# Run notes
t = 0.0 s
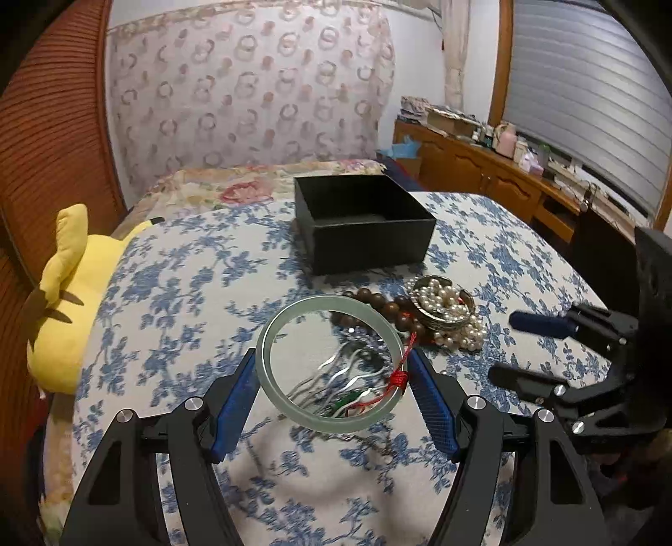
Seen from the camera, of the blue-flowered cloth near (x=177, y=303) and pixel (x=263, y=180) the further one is pixel (x=263, y=180).
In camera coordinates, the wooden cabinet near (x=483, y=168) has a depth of 128.5 cm.
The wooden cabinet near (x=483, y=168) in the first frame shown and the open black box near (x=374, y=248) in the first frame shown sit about 152.1 cm from each other.
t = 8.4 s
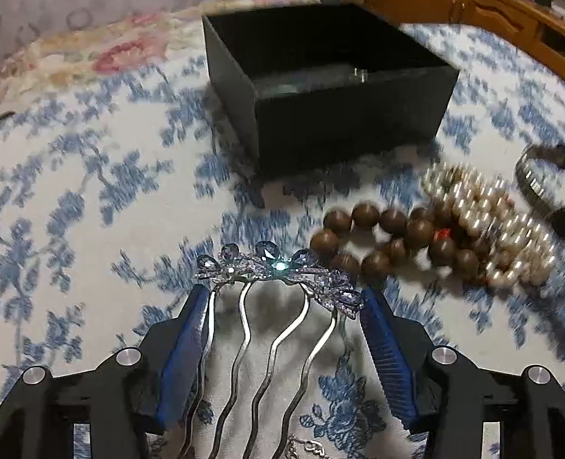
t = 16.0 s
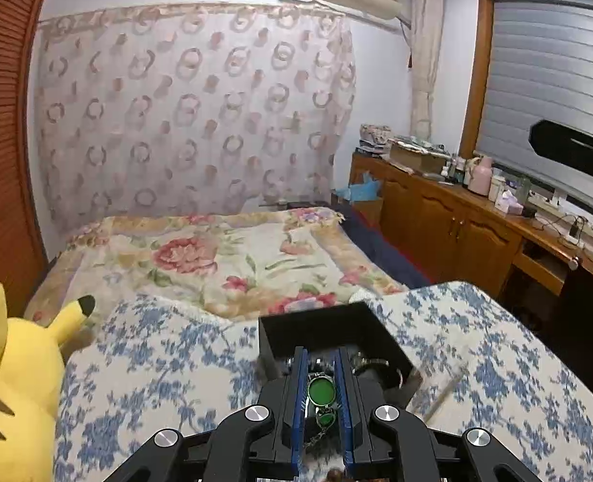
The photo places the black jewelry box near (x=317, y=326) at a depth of 32.7 cm.
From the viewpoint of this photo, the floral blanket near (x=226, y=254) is 111.8 cm away.
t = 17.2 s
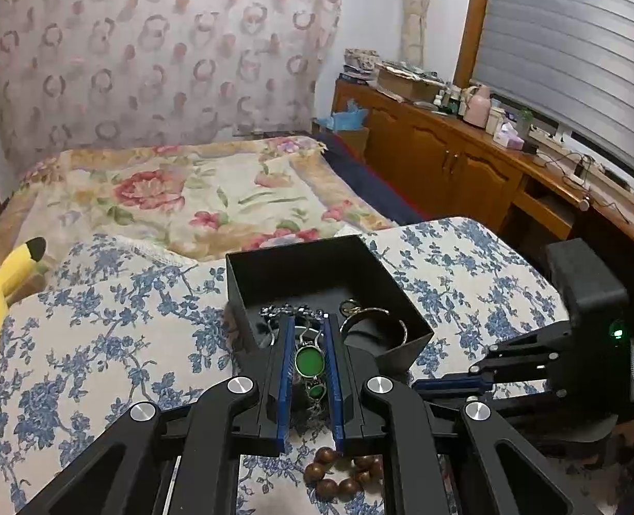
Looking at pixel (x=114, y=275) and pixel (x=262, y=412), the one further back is pixel (x=114, y=275).
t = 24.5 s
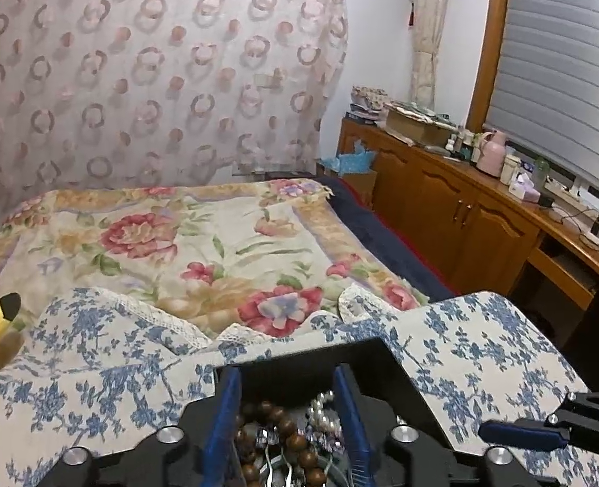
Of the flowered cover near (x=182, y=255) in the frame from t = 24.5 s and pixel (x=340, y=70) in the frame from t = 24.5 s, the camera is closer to the flowered cover near (x=182, y=255) in the frame from t = 24.5 s.
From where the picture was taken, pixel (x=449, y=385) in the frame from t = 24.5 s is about 26.8 cm away.
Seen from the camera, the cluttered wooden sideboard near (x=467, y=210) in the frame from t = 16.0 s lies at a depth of 139.4 cm.
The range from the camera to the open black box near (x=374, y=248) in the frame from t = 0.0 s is 24.8 cm.
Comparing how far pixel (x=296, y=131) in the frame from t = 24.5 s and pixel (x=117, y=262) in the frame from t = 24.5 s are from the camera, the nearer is pixel (x=117, y=262) in the frame from t = 24.5 s.
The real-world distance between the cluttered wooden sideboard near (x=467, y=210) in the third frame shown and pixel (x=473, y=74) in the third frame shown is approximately 109.4 cm.
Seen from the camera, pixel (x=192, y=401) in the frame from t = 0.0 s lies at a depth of 7.1 cm.
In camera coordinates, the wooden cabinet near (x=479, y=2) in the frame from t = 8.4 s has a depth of 100.4 cm.
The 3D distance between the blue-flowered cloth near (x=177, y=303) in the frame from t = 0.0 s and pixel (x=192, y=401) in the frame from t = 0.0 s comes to 18.2 cm.
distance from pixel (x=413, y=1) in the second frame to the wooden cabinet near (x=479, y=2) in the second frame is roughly 39.4 cm
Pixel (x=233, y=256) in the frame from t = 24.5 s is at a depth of 90.6 cm.
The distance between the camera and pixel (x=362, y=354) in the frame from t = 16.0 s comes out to 33.1 cm.
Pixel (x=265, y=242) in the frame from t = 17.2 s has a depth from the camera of 78.4 cm.
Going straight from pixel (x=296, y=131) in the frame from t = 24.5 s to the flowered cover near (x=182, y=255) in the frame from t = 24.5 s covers 144.7 cm.
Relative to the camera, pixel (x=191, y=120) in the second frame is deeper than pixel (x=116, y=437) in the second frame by 16.6 cm.
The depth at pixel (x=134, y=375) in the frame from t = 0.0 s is 15.6 cm.
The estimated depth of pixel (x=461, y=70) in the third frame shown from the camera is 166.2 cm.
